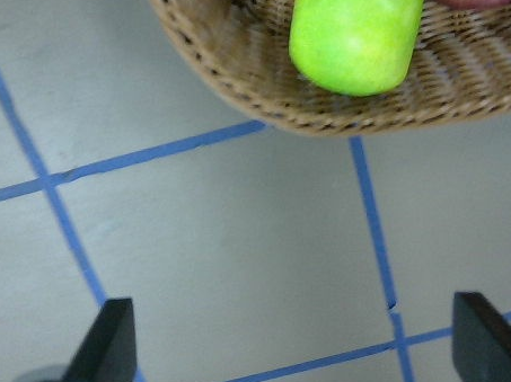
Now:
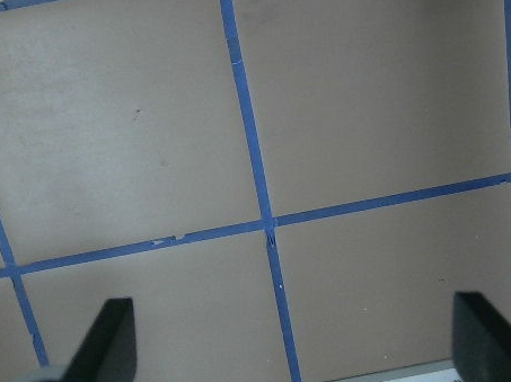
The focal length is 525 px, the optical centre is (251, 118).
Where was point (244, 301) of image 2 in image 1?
out of view
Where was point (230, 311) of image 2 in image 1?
out of view
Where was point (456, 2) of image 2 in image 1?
[308, 196]
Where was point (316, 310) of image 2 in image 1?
out of view
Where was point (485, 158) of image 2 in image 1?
[364, 331]
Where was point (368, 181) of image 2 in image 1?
[244, 361]
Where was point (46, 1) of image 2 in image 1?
out of view
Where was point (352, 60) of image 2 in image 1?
[207, 257]
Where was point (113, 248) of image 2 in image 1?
out of view
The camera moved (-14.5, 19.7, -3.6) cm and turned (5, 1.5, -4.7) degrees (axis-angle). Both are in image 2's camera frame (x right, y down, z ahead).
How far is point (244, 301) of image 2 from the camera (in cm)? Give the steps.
Same point in image 1: out of view, so can't triangulate
Depth by eye ≈ 51.3 cm
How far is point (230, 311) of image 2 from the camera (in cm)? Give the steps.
Same point in image 1: out of view, so can't triangulate
Depth by eye ≈ 51.6 cm
